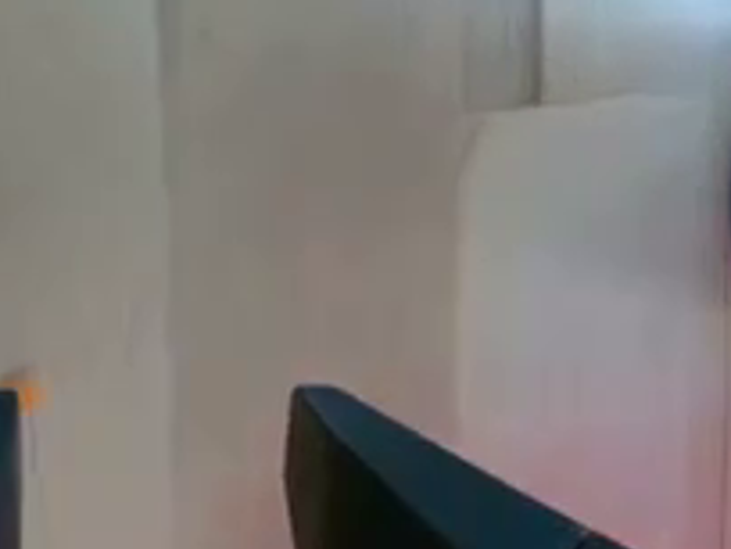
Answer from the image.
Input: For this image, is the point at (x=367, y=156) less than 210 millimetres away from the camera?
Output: yes
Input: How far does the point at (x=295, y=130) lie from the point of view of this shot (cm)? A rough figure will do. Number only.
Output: 15
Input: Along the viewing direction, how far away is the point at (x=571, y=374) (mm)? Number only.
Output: 187
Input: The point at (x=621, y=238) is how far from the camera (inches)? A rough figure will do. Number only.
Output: 7
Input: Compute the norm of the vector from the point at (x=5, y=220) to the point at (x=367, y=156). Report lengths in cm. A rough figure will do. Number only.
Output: 5
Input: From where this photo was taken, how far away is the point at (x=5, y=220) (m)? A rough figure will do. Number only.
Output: 0.14
